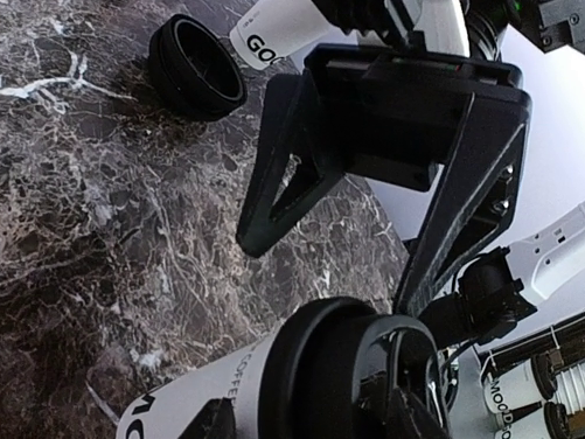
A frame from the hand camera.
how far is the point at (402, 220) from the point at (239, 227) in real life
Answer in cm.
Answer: about 53.7 cm
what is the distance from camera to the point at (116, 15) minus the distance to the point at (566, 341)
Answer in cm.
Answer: about -32.3 cm
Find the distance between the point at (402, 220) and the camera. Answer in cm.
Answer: about 65.9 cm
